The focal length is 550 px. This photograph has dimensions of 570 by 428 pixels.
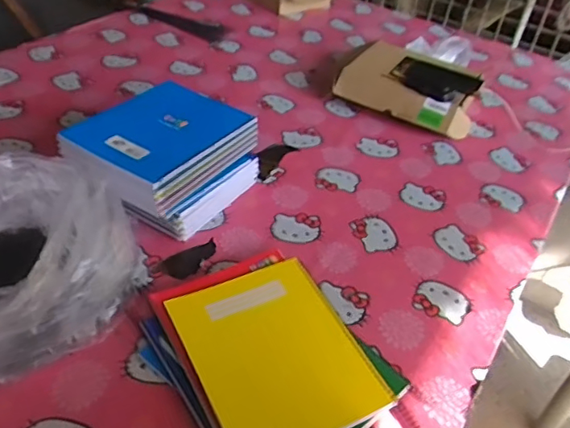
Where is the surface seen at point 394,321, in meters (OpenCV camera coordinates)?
(0.156, 0.154, 0.787)

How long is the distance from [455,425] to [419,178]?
55.4 centimetres

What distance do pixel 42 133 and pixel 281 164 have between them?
475mm

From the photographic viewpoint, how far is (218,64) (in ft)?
4.498

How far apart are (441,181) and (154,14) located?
3.253ft

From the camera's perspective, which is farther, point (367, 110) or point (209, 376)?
point (367, 110)

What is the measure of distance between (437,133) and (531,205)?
245 millimetres

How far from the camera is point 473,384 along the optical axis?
712 millimetres

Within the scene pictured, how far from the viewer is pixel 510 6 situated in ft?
6.069

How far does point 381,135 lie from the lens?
1.169 metres

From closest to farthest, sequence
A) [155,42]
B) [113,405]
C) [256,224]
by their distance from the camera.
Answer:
1. [113,405]
2. [256,224]
3. [155,42]

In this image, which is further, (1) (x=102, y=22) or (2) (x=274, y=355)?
(1) (x=102, y=22)

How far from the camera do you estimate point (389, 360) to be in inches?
28.49

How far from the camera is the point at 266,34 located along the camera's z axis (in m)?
1.578

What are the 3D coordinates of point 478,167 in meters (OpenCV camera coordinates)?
(0.401, -0.096, 1.137)

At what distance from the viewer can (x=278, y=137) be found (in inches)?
44.65

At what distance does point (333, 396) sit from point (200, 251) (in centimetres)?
31.3

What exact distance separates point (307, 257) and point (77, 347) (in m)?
0.353

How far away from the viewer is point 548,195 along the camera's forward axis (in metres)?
1.111

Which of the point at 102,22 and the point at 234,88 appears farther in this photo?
the point at 102,22

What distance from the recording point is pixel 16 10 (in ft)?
8.090

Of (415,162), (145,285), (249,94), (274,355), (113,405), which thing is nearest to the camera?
(113,405)

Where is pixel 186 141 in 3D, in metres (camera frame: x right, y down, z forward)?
(-0.154, -0.112, 0.858)
